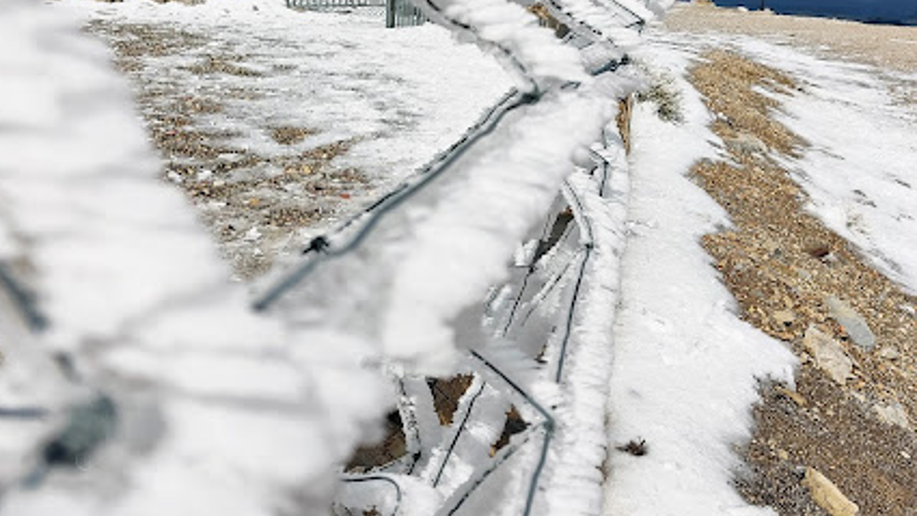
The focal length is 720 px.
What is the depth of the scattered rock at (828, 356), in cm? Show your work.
Edge pixels: (803, 336), (853, 375)
Actual size ≈ 26.9 cm
Apparent size = √((853 - 803)² + (375 - 336)²) = 63 px
Distance = focal length × actual size / apparent size = 720 × 26.9 / 63 = 307.4 cm
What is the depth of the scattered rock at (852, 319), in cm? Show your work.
Edge pixels: (827, 295), (873, 348)
Actual size ≈ 33.6 cm
Apparent size = √((873 - 827)² + (348 - 295)²) = 70 px
Distance = focal length × actual size / apparent size = 720 × 33.6 / 70 = 345.6 cm
